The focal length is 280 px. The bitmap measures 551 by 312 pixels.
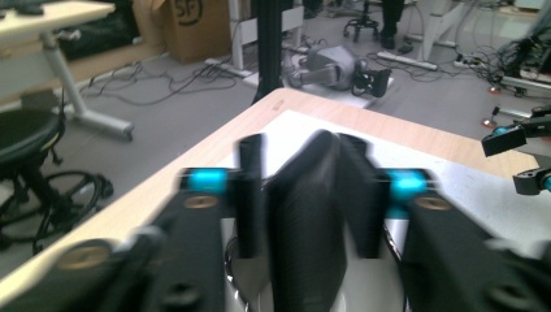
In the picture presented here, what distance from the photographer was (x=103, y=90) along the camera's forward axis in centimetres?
192.2

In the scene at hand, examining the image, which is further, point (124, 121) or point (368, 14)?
point (368, 14)

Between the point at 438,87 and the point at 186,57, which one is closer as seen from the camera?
the point at 438,87

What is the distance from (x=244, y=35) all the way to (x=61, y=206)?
1.51 m

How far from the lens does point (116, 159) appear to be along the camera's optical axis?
52.73 inches

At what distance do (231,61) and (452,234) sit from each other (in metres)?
2.34

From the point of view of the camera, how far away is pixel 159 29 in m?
2.25

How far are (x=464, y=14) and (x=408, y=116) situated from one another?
5.637ft

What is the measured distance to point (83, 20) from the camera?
1073mm

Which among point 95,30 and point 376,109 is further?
point 95,30

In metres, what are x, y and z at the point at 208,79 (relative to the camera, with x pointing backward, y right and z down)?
(-2.057, -0.490, -0.556)

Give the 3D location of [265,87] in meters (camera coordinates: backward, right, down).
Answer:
(-1.326, -0.047, -0.321)

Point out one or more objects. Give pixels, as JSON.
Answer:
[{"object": "wallet", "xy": [306, 220]}]

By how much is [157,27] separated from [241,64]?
2.605ft

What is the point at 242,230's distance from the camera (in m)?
0.09

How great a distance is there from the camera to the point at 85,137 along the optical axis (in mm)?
1480

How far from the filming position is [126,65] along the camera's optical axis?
2.20m

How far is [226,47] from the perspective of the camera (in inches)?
94.45
